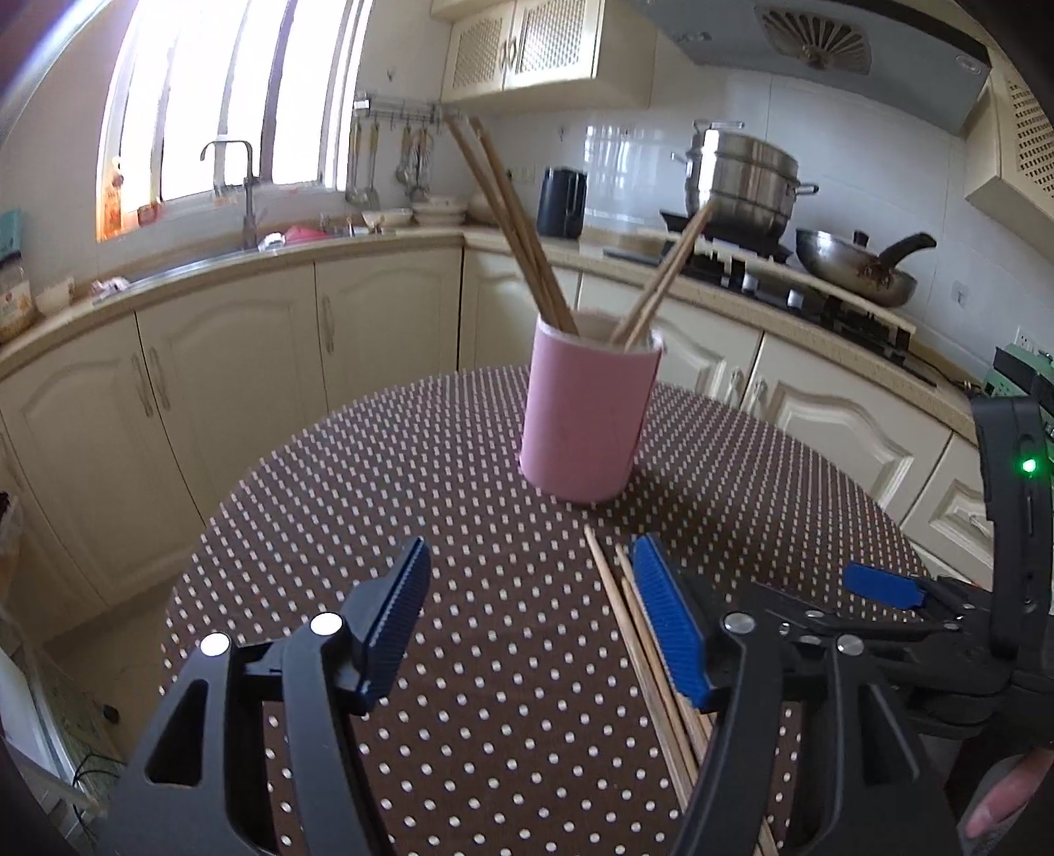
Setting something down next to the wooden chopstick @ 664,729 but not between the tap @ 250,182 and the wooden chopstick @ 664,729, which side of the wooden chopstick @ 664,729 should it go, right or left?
right
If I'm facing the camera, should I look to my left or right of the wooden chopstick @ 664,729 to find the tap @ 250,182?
right
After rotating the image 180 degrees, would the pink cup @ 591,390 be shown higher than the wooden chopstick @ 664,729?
no
